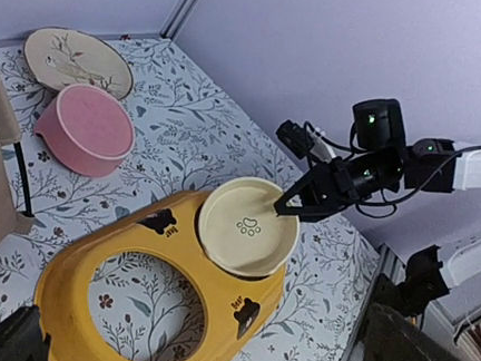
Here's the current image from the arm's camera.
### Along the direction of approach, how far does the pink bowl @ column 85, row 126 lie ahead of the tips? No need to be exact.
36cm

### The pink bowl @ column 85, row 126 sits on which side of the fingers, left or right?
Left

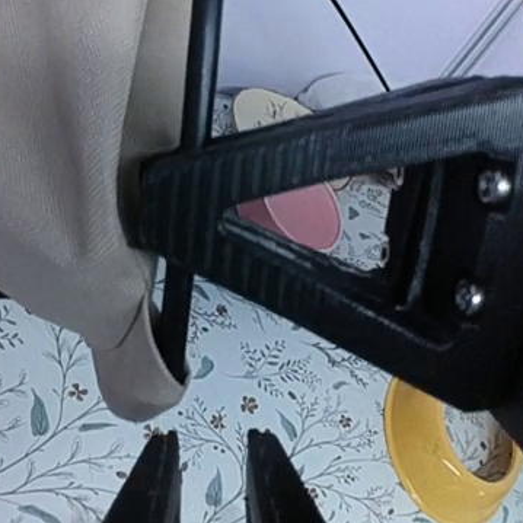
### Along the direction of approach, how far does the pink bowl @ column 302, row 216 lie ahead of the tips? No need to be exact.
40cm

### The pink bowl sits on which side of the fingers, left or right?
Right

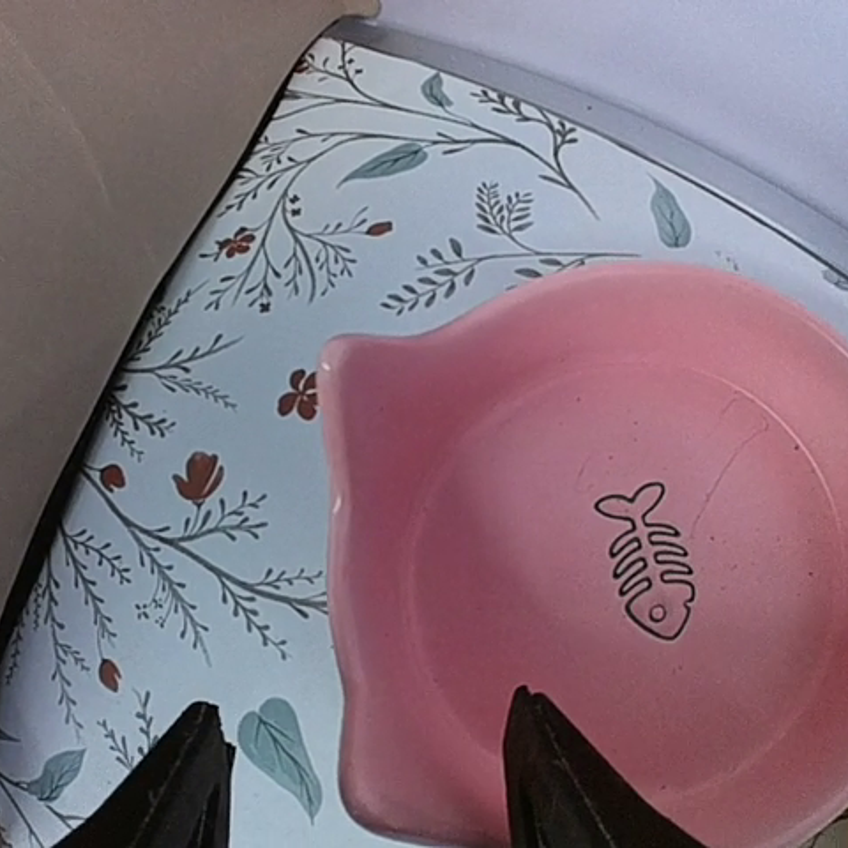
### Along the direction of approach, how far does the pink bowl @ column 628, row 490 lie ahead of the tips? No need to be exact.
4cm

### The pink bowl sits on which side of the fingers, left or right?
Right

